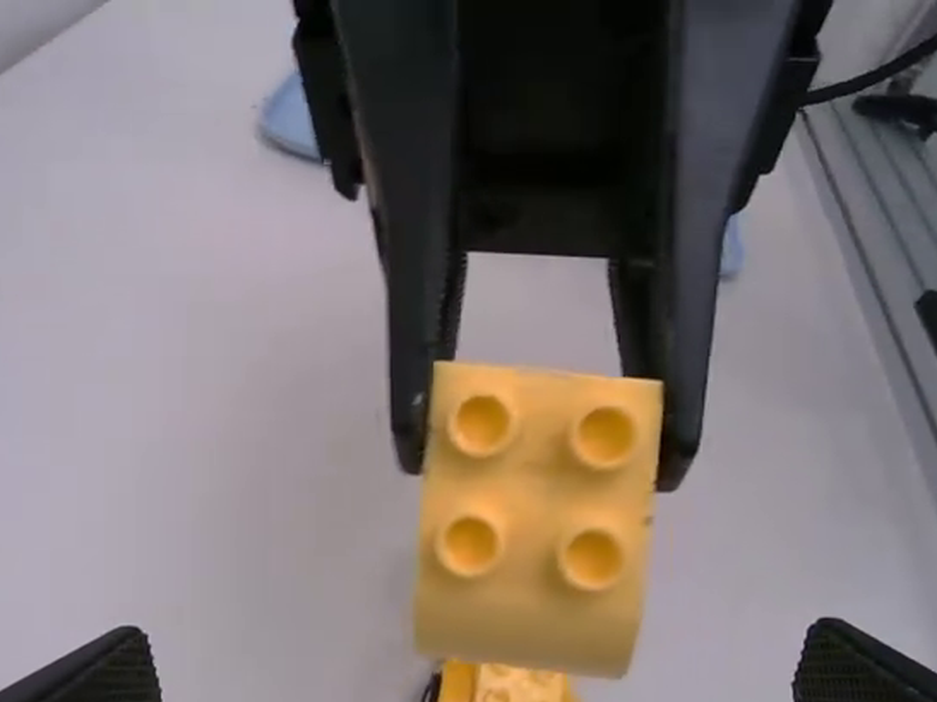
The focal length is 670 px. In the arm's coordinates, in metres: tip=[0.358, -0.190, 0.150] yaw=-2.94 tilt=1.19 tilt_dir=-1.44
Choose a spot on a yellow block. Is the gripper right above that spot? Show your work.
Yellow block: at (540, 514)
Where the gripper would land: (478, 659)
Gap right in the image ≈ 0.005 m
Gap up in the image ≈ 0.012 m
Image right, in the arm's axes = (cos(yaw), sin(yaw)) = (cos(-2.94), sin(-2.94)) = (-0.980, -0.200)
Image up, in the arm's axes = (-sin(yaw), cos(yaw)) = (0.200, -0.980)
Move = gap right × image right + gap up × image up = 0.005 × (-0.980, -0.200) + 0.012 × (0.200, -0.980) = (-0.002, -0.013) m
Goal = tip + move = (0.358, -0.190) + (-0.002, -0.013) = (0.356, -0.203) m
Length of the move = √((-0.002)² + (-0.013)²) = 0.013 m
Lined up (within 0.02 m)? 0.013 < 0.02, so yes
